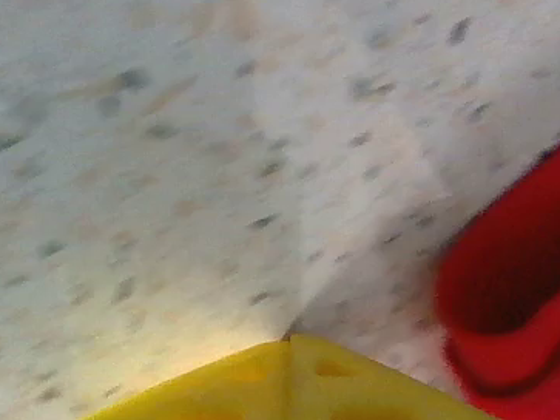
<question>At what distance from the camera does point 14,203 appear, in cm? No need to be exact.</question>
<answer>Around 7 cm</answer>
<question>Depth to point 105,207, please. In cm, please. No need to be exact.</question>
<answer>Around 7 cm</answer>
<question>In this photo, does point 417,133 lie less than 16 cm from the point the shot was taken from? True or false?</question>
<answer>True</answer>
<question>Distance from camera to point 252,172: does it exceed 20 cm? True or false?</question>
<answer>False</answer>
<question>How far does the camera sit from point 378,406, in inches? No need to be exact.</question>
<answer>Around 3 in</answer>
